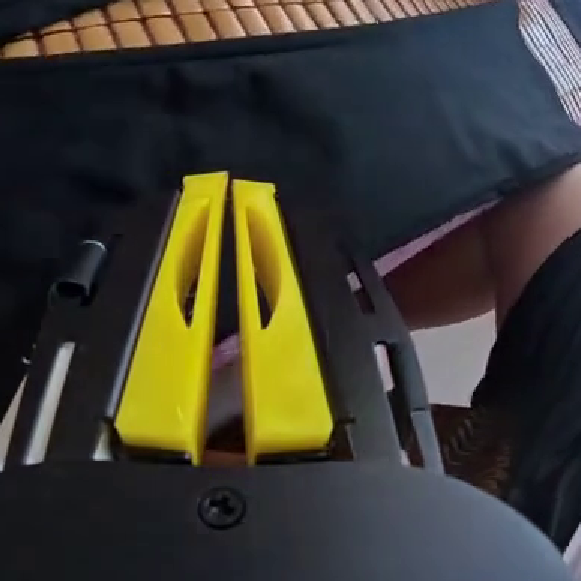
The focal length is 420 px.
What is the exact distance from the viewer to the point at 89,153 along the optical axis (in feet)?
0.71

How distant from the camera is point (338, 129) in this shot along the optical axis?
304mm

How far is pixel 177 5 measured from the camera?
263 mm

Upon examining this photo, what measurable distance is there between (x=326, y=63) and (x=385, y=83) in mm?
61

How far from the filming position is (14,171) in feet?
0.64

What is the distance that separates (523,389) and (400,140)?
0.29 metres

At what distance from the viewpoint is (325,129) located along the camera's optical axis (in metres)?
0.30

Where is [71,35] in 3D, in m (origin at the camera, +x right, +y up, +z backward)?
(-0.147, 0.165, -0.220)

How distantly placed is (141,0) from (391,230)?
0.26 metres

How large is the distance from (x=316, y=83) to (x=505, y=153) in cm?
24.0

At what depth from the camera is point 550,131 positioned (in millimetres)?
477

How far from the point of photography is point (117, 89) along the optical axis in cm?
22.8

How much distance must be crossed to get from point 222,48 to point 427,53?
23.4 centimetres

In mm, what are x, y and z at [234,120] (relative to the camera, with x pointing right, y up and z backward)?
(-36, 113, -265)

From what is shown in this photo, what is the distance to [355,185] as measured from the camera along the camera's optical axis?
0.989ft

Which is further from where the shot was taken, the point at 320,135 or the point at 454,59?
the point at 454,59

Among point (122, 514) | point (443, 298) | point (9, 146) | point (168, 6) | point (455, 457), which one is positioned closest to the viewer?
point (122, 514)

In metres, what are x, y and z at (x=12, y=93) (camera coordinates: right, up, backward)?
(-0.166, 0.109, -0.196)

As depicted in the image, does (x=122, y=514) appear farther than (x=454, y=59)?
No

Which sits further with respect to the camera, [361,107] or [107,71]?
[361,107]

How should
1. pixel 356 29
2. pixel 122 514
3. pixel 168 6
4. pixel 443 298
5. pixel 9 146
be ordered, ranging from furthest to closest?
1. pixel 443 298
2. pixel 356 29
3. pixel 168 6
4. pixel 9 146
5. pixel 122 514

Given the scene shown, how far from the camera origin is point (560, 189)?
1.581 feet

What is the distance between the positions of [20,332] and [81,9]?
0.22 m
